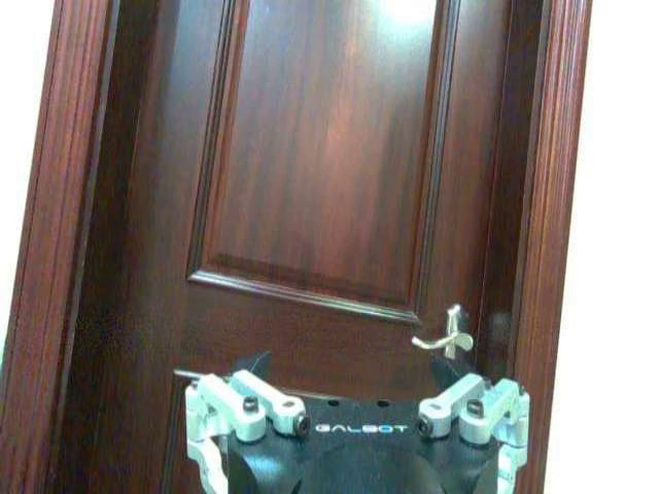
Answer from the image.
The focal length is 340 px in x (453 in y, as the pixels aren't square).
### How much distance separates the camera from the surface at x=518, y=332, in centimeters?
~55.3 centimeters

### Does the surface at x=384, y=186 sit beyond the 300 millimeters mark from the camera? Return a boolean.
true

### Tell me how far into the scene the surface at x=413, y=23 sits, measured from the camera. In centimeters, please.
~65.5 centimeters

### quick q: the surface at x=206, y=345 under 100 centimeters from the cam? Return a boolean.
true

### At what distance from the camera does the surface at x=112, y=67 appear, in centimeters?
~49.6 centimeters

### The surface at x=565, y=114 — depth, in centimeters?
~56.4 centimeters

